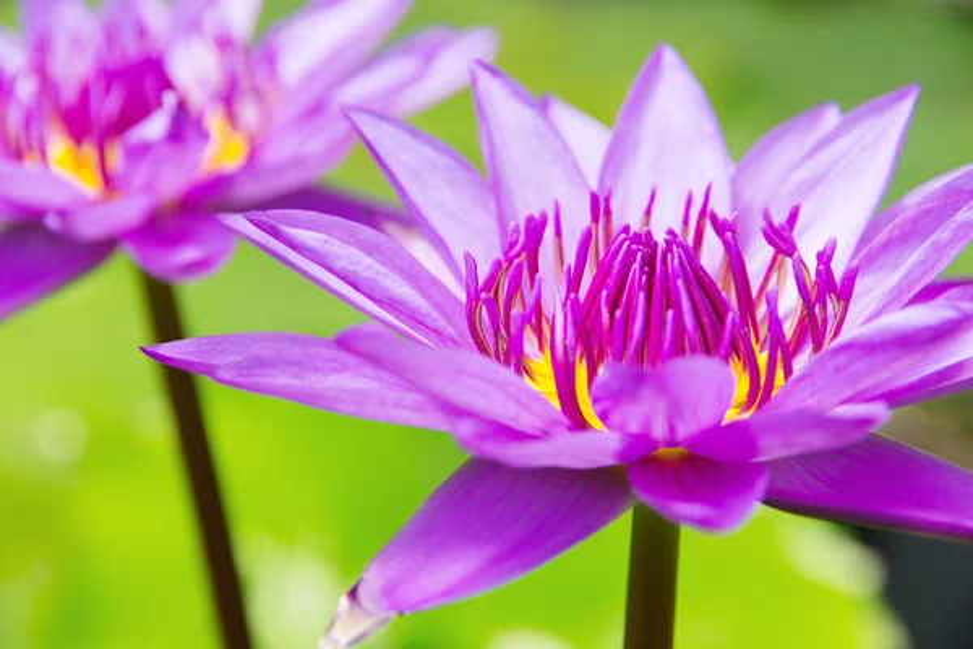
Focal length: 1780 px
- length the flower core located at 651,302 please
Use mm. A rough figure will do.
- Roughly 52 mm
